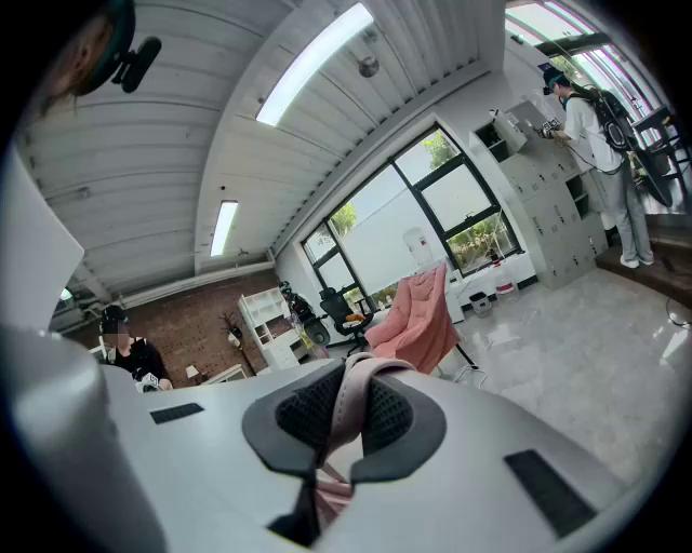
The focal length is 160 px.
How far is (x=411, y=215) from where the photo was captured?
2418mm

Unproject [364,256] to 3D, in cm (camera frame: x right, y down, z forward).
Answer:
(28.8, -46.7, 309.0)

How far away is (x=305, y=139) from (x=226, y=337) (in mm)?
3749

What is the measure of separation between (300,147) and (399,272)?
2453 mm

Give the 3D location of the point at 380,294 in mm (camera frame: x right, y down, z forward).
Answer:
(589, 262, 3148)

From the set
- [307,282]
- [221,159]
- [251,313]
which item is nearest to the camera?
[221,159]

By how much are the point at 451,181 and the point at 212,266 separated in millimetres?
4782

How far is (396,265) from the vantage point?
2789 mm

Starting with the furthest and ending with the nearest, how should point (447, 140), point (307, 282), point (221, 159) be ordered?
point (307, 282) > point (447, 140) > point (221, 159)

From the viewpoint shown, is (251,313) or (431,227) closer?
(431,227)

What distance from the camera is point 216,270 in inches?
119.34

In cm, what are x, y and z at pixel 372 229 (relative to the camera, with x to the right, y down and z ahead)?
(40.9, -93.1, 286.6)

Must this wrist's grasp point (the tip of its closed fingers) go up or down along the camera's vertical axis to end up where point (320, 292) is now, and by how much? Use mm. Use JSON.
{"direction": "down", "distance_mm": 149}

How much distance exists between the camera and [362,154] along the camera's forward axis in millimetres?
2146

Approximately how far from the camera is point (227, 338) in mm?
2813

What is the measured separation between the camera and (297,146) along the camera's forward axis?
1717 mm

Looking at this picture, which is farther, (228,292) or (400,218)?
(228,292)

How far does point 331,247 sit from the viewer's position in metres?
3.471

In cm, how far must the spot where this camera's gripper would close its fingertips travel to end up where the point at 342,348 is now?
351.6

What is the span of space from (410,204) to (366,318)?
6.415 feet

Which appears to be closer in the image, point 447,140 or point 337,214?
point 447,140

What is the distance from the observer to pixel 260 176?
1.863m

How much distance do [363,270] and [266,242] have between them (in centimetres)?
241.8

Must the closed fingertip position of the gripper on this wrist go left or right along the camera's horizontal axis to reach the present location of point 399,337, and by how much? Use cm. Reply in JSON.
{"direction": "right", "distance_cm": 44.2}

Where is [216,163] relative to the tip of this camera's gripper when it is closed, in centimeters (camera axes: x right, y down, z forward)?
(-149.8, -138.4, 120.0)

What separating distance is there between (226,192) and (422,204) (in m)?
2.823

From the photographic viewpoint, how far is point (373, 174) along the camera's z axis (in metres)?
2.532
